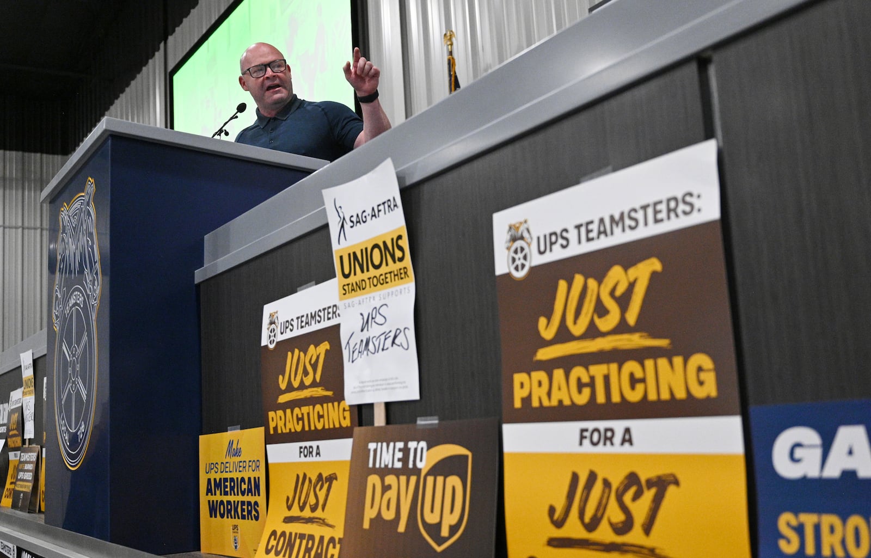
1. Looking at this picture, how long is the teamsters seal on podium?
approx. 76 centimetres
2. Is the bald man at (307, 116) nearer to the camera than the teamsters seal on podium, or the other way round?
the teamsters seal on podium
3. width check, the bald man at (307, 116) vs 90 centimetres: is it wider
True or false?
false
